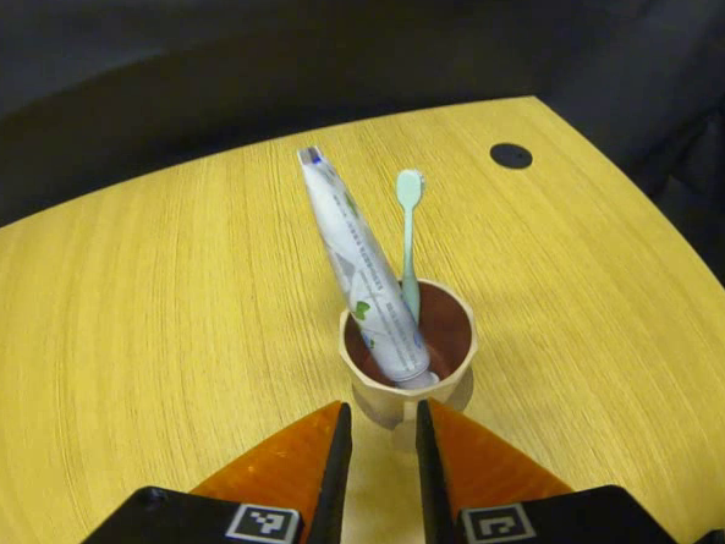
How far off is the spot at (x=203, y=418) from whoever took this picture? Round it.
35 cm
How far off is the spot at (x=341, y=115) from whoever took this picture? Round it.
52 cm
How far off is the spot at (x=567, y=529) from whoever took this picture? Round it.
6 cm
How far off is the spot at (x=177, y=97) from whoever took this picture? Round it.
43 cm
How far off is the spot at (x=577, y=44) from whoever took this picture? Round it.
45 cm
